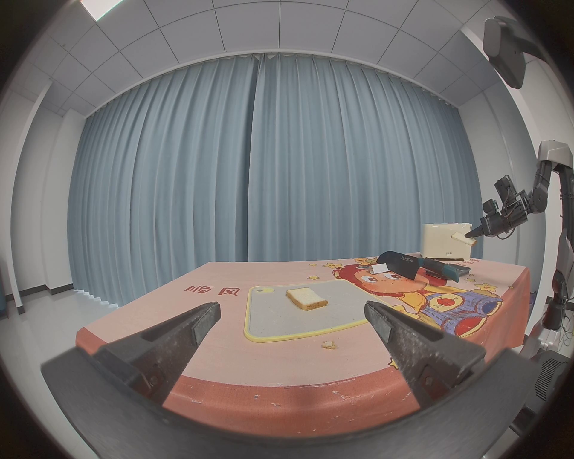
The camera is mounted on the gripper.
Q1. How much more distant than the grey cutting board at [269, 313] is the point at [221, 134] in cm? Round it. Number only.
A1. 89

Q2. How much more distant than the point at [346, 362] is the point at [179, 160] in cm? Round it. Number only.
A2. 99

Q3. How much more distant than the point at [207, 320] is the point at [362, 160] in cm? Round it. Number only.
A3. 113

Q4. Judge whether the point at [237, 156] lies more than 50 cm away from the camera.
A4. yes

